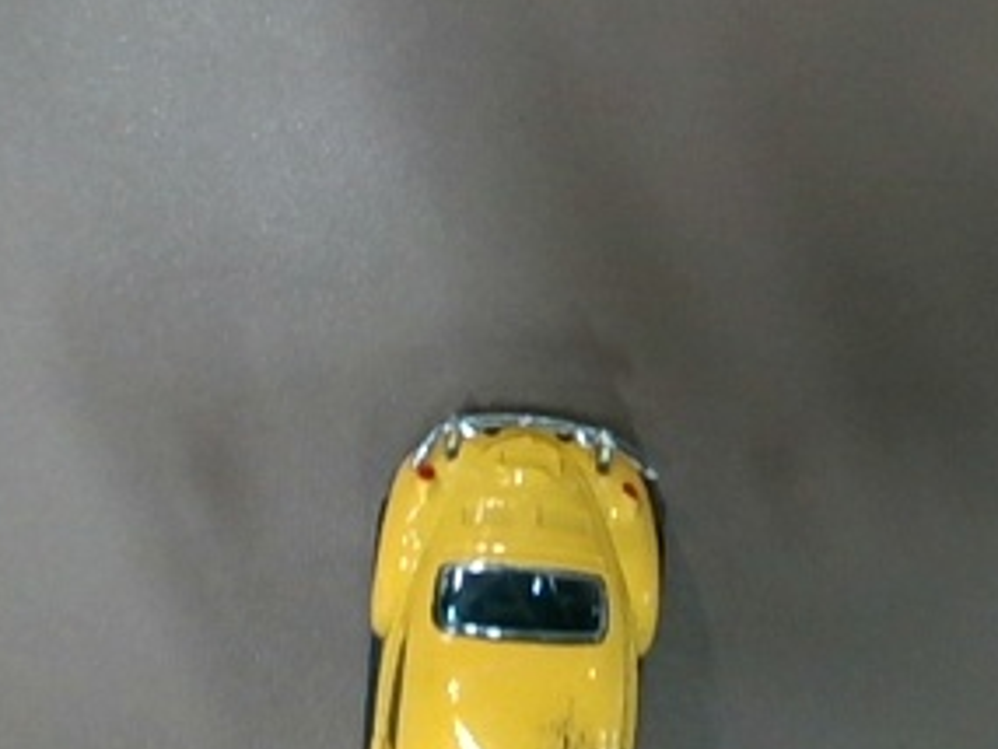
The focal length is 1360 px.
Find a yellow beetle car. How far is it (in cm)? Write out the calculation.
Location: (520, 554)
Opposite edges: (364, 712), (633, 738)
Span in the image = √((633 − 364)² + (738 − 712)²) = 270 px
Real span ≈ 4.0 cm
Depth = focal length × real span / span in the image = 1360 × 4.0 / 270 = 20.1 cm
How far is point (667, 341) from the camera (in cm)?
22.4
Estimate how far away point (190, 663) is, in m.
0.234
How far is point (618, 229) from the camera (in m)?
0.221
